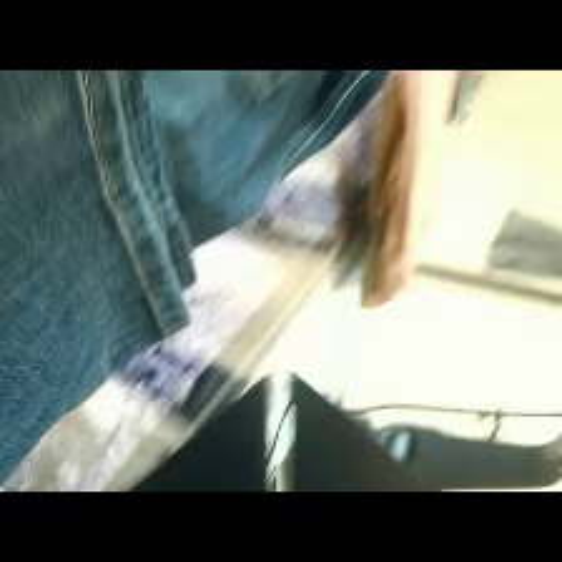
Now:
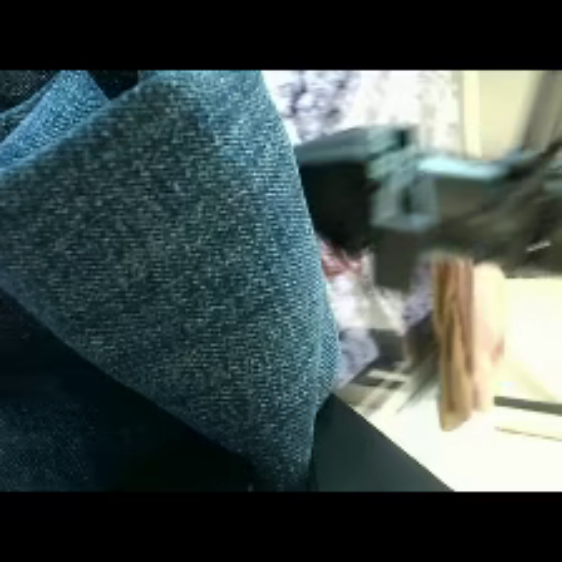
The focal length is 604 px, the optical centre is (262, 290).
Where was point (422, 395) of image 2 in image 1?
[347, 279]
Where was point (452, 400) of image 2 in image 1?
[373, 282]
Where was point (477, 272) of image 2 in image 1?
[419, 159]
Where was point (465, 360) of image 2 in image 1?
[392, 245]
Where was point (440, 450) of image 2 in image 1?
[354, 326]
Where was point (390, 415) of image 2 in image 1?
[320, 305]
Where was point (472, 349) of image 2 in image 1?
[401, 236]
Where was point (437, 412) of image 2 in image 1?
[356, 292]
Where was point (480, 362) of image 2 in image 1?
[405, 247]
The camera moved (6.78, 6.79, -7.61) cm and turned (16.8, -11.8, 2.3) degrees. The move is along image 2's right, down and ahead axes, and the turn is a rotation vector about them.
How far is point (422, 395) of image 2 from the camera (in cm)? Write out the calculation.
In image 1: (347, 279)
Lens distortion: small
Without the rotation = (347, 279) rotated by (-16.8, 11.8, -2.3) degrees = (490, 459)
Parallax in x = 490 - 422 = 68 px
Pixels from centre = 490 - 262 = 228 px
Depth = (focal length * move right - pixels from centre * move ahead) / parallax = (604 * 6.78 - 228 * (-7.61)) / 68 = (4095.12 - (-1735.08)) / 68 = 5830.2 / 68 = 85.7 cm
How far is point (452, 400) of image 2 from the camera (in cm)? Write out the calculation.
In image 1: (373, 282)
Lens distortion: small
Without the rotation = (373, 282) rotated by (-16.8, 11.8, -2.3) degrees = (520, 462)
Parallax in x = 520 - 452 = 68 px
Pixels from centre = 520 - 262 = 258 px
Depth = (focal length * move right - pixels from centre * move ahead) / parallax = (604 * 6.78 - 258 * (-7.61)) / 68 = (4095.12 - (-1963.38)) / 68 = 6058.5 / 68 = 89.1 cm
